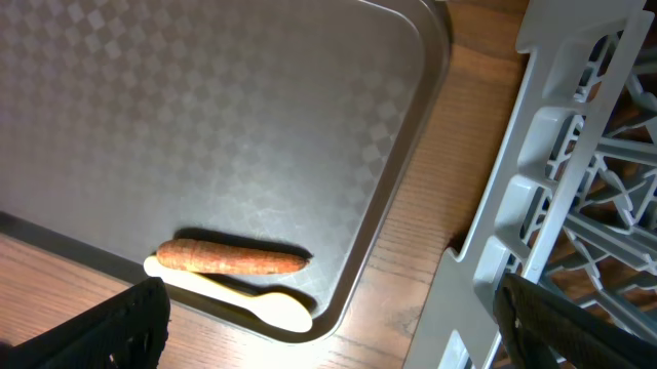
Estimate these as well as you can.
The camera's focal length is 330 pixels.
Is the carrot narrow enough to fit between gripper fingers opened all the way to 40 mm? Format: JSON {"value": true}
what sideways direction should the carrot move in to be centred in the image horizontally? Format: JSON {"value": "right"}
The brown tray at pixel (210, 119) remains still. In the picture, must the carrot travel down or up to get to it? Format: JSON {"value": "up"}
